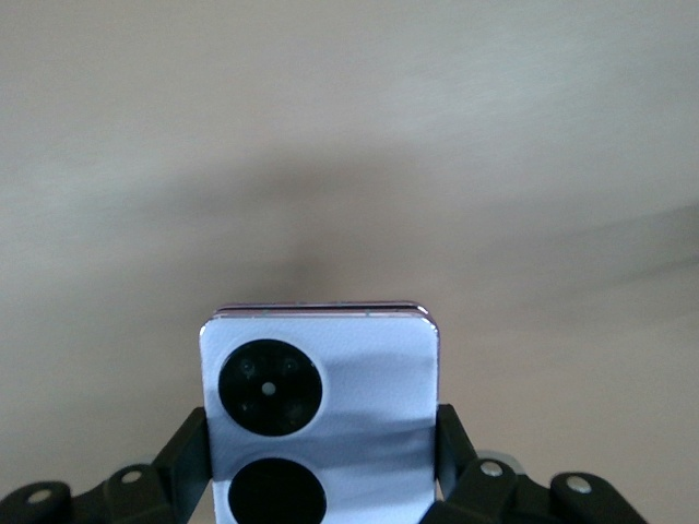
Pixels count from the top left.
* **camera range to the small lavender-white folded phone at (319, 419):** 5.1 inches
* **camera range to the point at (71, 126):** 11.0 inches
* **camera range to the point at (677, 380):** 11.5 inches
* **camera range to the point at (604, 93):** 9.8 inches
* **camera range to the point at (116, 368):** 12.9 inches
